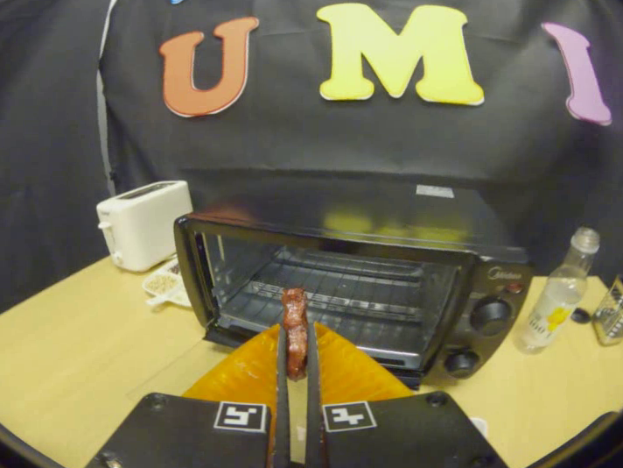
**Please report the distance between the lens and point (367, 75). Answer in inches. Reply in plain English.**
About 19.5 in from the camera.

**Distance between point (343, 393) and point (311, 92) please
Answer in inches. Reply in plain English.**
About 24.0 in apart.

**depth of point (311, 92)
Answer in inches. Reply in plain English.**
Somewhere near 21.1 in.

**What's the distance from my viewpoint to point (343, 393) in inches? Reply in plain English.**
I'd say 3.3 in.

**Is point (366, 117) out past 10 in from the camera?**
Yes

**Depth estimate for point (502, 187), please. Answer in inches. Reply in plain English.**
About 19.8 in.

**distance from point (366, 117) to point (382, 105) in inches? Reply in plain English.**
Around 1.9 in, point to point.

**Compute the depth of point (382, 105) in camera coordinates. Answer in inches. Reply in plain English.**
Depth: 20.2 in.

